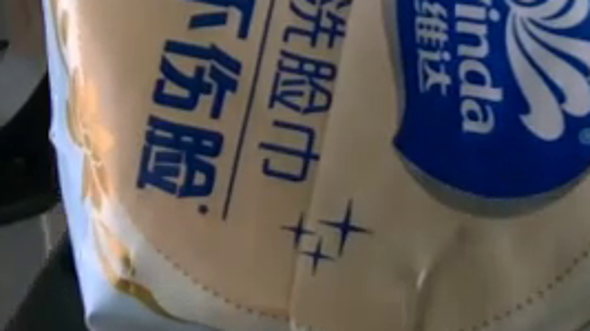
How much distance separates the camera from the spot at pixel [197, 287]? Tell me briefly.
3 inches, roughly.
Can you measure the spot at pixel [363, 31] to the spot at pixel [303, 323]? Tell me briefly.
About 1 inch, straight-line.
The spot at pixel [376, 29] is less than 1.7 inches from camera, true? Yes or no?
no
